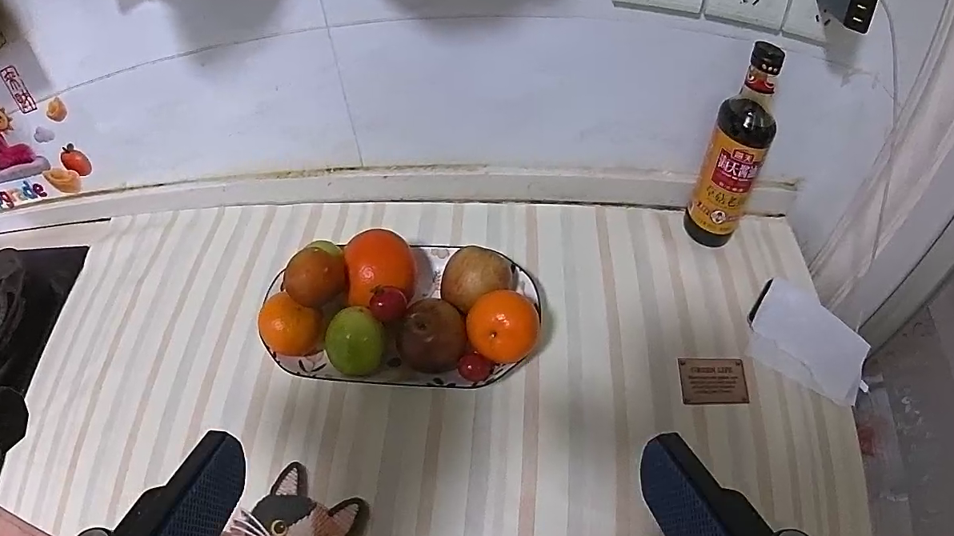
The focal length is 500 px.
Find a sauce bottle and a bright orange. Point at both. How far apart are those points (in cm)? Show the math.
Sauce bottle: at (744, 134), depth: about 39.5 cm
Bright orange: at (504, 325), depth: about 40.8 cm
Difference in the image plane: about 30.0 cm
Depth difference = 40.8 - 39.5 = 1.3 cm
Total distance = sqrt(difference in the image plane^2 + depth difference^2) = sqrt(30.0^2 + 1.3^2) = 30.0 cm
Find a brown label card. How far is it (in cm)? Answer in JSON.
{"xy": [708, 382], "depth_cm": 43.0}
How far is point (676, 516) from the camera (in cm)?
9.0
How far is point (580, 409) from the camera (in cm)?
43.1
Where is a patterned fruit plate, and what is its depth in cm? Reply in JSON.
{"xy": [433, 256], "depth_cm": 51.9}
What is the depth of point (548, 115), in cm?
49.1
